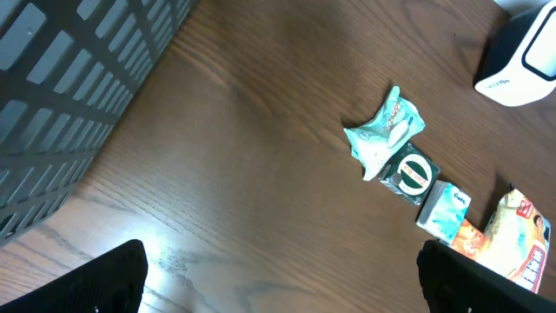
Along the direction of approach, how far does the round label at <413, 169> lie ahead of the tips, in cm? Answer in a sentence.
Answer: Looking down the gripper's axis, the fingertips are behind the round label at <413, 169> by 26.6 centimeters.
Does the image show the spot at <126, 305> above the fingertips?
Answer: No.
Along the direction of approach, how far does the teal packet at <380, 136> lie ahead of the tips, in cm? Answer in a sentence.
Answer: Looking down the gripper's axis, the fingertips are behind the teal packet at <380, 136> by 27.0 centimeters.
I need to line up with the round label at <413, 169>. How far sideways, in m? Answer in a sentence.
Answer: With respect to the gripper tips, the lateral displacement of the round label at <413, 169> is 0.182 meters to the right.
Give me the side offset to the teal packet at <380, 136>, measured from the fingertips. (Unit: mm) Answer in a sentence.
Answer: Compared with the fingertips, the teal packet at <380, 136> sits off to the side by 130 millimeters to the right.
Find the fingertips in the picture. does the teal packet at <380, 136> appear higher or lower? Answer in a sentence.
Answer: The teal packet at <380, 136> is higher in the picture.
